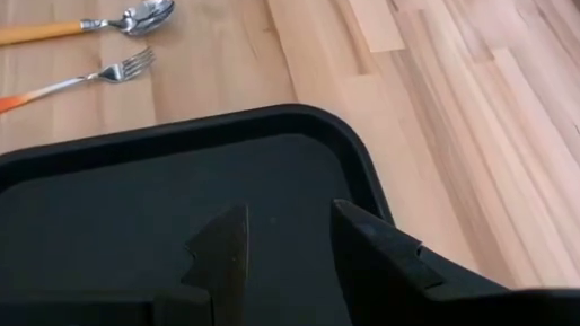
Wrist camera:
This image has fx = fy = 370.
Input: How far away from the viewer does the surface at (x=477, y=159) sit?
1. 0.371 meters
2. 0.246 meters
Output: 1. 0.371 meters
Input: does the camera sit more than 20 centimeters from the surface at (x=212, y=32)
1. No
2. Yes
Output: 2. Yes
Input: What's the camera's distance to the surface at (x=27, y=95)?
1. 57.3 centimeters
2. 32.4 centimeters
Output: 2. 32.4 centimeters
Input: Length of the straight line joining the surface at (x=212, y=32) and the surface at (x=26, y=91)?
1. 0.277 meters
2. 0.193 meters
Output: 2. 0.193 meters
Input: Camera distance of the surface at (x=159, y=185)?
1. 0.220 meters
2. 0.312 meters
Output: 2. 0.312 meters
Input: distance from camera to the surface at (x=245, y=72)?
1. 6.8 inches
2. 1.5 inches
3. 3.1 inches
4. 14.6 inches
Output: 4. 14.6 inches
